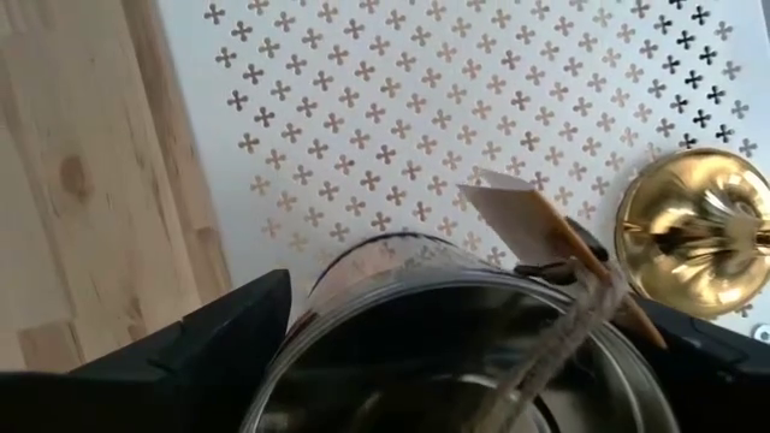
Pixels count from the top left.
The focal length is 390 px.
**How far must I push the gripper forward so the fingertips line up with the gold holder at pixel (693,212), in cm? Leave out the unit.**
4.1

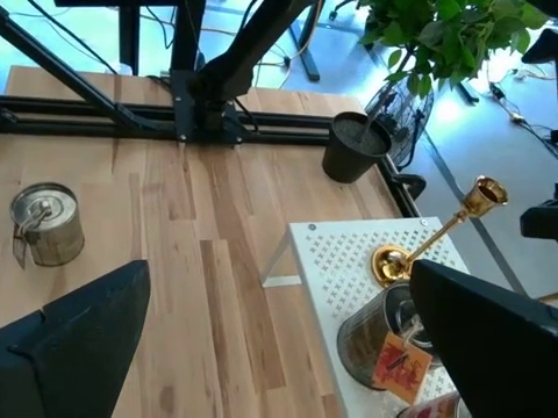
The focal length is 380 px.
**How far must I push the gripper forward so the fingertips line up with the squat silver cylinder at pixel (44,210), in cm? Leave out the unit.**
33.7

